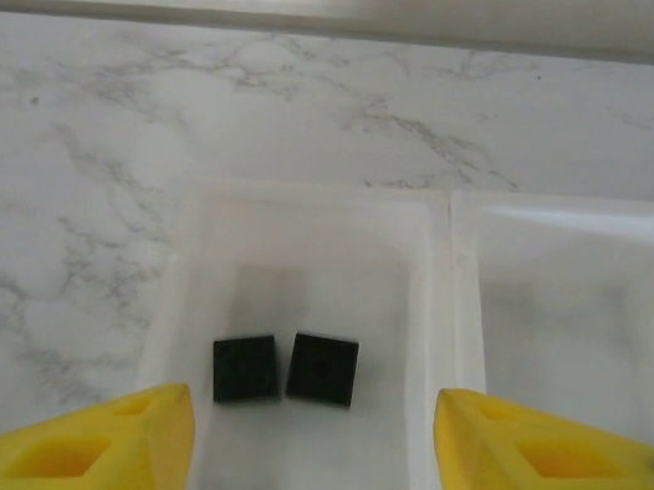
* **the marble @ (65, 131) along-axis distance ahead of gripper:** 27.4 centimetres.
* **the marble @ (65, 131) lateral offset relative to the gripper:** Left 18.1 centimetres.
